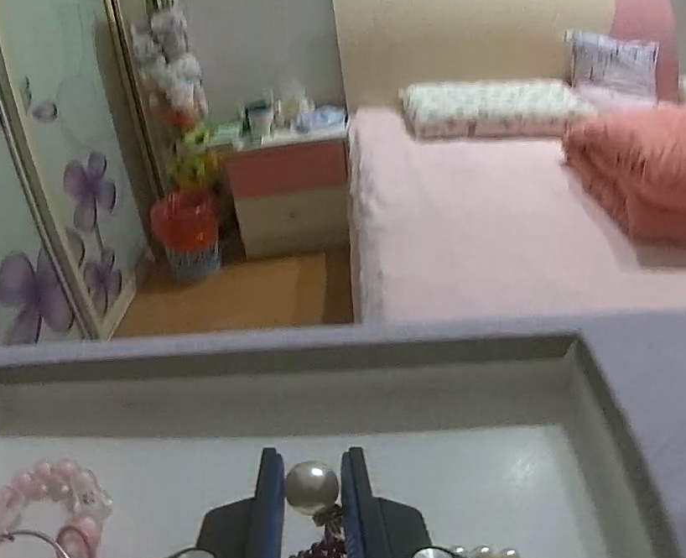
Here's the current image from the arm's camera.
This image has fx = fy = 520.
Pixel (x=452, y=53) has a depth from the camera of one hundred eighty-one centimetres.
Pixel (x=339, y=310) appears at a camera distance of one hundred sixty-one centimetres.
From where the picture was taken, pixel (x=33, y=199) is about one hundred twenty-eight centimetres away.
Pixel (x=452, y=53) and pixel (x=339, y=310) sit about one hundred seven centimetres from each other.
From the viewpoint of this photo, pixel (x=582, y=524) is seventeen centimetres away.
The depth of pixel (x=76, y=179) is one hundred fifty centimetres.
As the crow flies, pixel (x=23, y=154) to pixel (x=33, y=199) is fourteen centimetres.
